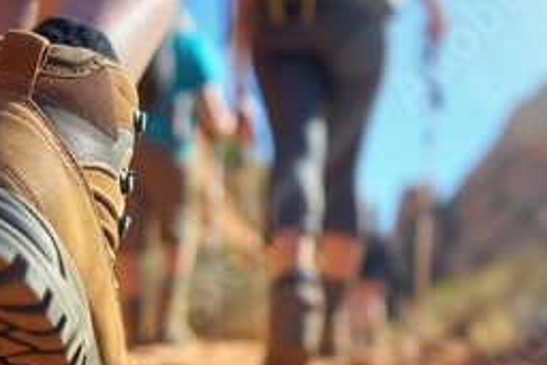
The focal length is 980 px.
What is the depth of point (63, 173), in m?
1.15
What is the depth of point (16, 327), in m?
1.08
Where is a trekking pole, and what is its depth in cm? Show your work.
Pixel: (426, 184)
Edges: (419, 306), (432, 43)
Size in the image = sqrt((432 - 419)**2 + (306 - 43)**2) = 263 px
Physical size ~ 105.0 cm
Distance from the camera = focal length * physical size / size in the image = 980 * 105.0 / 263 = 391.3 cm
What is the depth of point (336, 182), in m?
2.25
